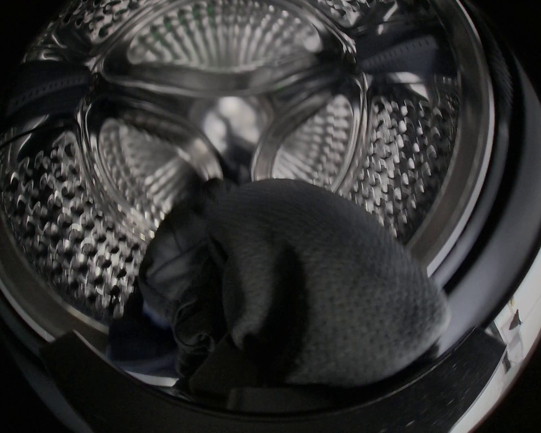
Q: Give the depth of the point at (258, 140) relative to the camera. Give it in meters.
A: 0.182 m
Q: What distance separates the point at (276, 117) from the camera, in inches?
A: 6.8 in
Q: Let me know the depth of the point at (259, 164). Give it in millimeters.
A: 197 mm
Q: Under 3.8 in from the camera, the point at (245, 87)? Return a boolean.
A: false
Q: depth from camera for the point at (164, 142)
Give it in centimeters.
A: 16.3 cm
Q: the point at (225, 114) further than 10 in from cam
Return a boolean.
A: false
